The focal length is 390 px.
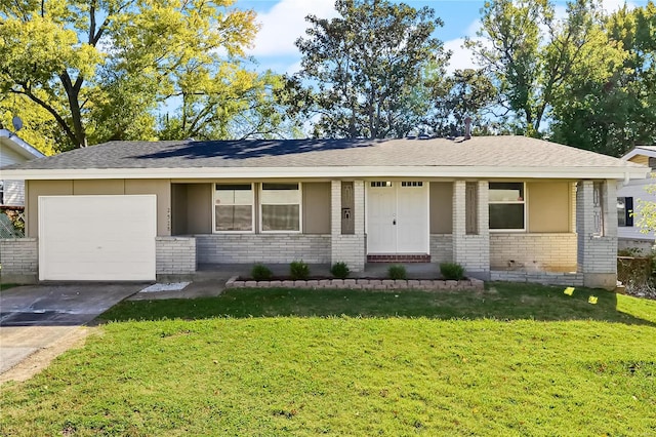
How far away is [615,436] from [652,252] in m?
10.4

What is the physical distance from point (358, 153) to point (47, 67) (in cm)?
1619

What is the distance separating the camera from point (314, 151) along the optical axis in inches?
422

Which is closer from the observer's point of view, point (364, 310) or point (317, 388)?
point (317, 388)

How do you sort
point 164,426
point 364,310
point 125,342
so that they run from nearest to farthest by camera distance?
1. point 164,426
2. point 125,342
3. point 364,310

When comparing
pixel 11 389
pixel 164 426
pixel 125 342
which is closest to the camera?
pixel 164 426

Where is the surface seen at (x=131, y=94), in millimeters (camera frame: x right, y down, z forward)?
(-9426, -5931, 18734)

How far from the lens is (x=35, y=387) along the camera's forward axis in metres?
4.08

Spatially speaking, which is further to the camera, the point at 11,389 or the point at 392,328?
the point at 392,328

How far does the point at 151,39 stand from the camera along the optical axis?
66.9 ft

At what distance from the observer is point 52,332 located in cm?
576

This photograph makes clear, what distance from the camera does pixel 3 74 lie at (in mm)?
17078

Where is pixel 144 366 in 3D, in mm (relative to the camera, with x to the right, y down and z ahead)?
(-2131, 1716, 4520)

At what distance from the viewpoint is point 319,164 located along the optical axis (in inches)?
351

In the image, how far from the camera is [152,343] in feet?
17.2

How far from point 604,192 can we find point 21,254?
13536 mm

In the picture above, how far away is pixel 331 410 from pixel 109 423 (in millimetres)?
1979

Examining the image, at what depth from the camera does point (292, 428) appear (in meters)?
3.37

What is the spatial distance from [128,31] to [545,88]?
84.8 ft

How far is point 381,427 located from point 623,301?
22.8 feet

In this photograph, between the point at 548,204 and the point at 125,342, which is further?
the point at 548,204

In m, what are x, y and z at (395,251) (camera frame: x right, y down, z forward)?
(1.87, 0.93, 10.84)

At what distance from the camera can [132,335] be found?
5.50m
